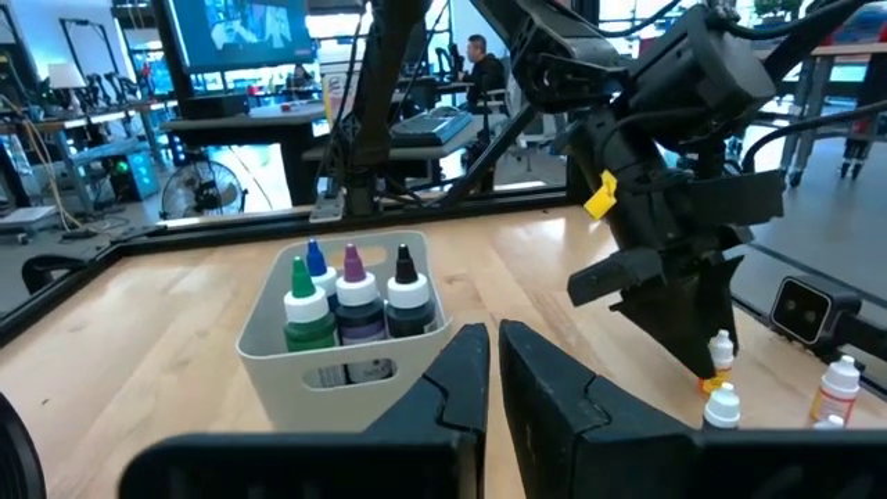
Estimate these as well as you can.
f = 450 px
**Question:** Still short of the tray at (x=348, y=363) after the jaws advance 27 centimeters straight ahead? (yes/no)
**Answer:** no

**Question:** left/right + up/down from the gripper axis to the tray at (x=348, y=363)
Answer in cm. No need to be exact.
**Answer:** left by 7, down by 10

